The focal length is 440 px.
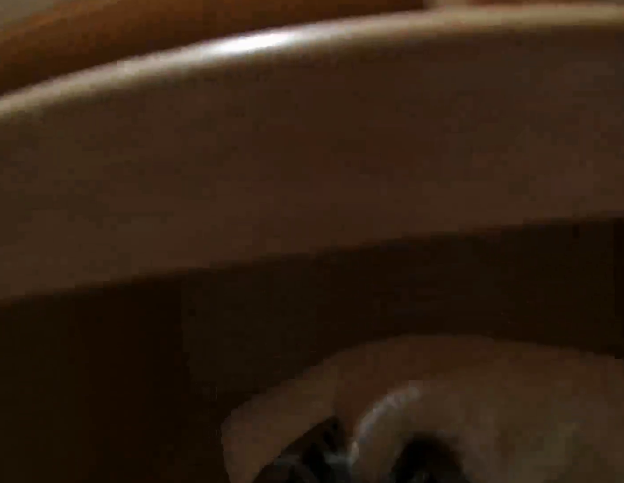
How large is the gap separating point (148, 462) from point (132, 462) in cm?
1.9

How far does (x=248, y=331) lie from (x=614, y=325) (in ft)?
1.010

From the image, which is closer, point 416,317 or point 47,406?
point 47,406

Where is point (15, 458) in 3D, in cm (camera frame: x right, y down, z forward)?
(-13.0, 8.9, 16.8)

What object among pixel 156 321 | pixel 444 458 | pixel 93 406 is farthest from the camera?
pixel 156 321

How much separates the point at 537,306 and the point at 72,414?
32.8 centimetres

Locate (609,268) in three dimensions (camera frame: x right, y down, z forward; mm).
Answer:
(243, 16, 318)

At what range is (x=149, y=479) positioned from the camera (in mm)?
260

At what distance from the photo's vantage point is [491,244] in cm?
32.6

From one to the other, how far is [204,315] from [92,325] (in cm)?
11.6

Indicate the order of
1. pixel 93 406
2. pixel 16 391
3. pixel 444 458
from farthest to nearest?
pixel 93 406, pixel 16 391, pixel 444 458

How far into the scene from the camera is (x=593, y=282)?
32.0cm

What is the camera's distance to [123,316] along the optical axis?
0.277 m

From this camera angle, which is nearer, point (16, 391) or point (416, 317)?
point (16, 391)

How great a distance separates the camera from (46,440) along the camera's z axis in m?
0.190

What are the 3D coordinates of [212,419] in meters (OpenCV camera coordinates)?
(-0.078, 0.132, 0.316)

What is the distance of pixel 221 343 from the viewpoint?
0.356 meters

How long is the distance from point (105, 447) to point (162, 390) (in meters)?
0.079

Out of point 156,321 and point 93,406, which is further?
point 156,321

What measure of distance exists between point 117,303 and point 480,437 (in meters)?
0.241

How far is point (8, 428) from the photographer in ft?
0.556

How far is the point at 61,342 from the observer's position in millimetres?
217

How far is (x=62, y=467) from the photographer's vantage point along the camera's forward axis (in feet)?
0.638
